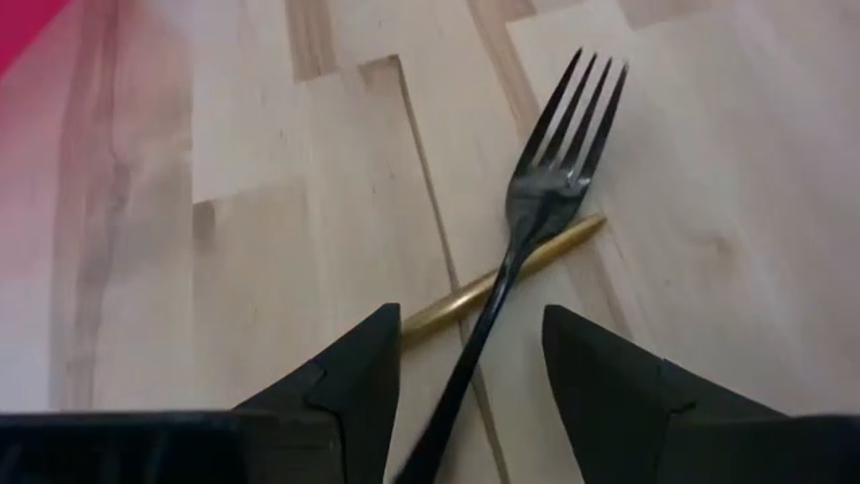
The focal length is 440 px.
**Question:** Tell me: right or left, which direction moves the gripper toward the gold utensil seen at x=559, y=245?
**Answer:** right

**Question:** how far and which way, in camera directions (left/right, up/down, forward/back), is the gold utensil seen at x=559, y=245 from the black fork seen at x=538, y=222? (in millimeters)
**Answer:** right by 6 mm, down by 7 mm, back by 2 mm

